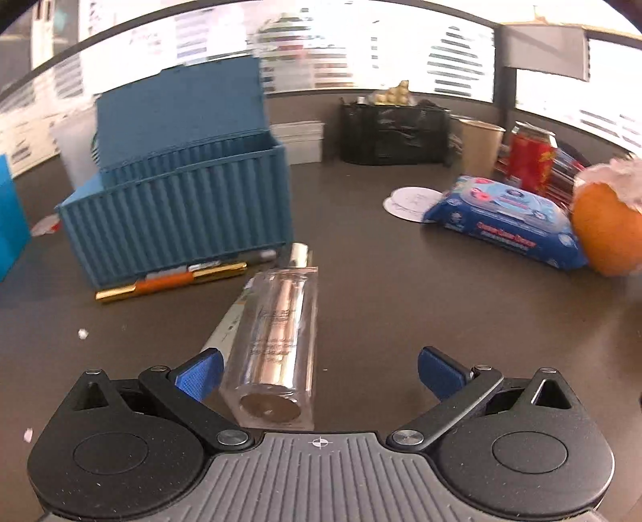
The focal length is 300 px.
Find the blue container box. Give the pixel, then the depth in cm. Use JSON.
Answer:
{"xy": [180, 212], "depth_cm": 22.4}

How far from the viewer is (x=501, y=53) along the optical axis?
46.8 centimetres

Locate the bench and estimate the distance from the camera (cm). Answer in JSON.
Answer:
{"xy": [401, 304], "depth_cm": 21.0}

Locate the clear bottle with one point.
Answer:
(277, 341)

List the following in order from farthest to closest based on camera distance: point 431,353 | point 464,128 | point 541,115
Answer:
1. point 541,115
2. point 464,128
3. point 431,353

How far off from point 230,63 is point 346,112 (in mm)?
242

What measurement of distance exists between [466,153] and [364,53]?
0.277 meters

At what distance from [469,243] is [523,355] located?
142 mm

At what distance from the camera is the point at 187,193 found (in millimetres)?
217

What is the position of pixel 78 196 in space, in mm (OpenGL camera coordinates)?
(-242, 81, -217)

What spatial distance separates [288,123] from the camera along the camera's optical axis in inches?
19.47

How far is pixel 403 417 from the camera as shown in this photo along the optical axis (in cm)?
14.0

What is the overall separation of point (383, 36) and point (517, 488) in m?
0.658

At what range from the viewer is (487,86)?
525mm

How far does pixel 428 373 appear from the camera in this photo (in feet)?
0.403

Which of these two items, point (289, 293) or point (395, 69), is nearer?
point (289, 293)

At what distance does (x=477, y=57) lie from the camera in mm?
481

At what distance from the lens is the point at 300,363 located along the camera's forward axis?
0.131m

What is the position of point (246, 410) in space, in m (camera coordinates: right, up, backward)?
(-0.034, -0.060, -0.123)

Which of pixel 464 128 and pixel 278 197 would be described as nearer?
pixel 278 197
